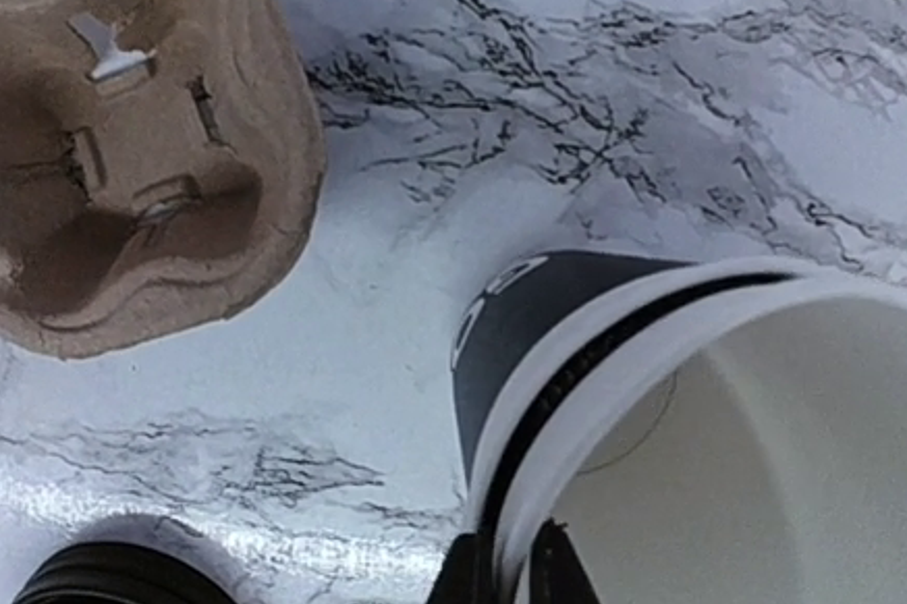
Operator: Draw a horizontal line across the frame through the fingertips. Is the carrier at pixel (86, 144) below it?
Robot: No.
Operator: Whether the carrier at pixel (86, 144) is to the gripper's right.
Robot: No
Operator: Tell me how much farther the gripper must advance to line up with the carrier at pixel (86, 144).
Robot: 0.114 m or so.
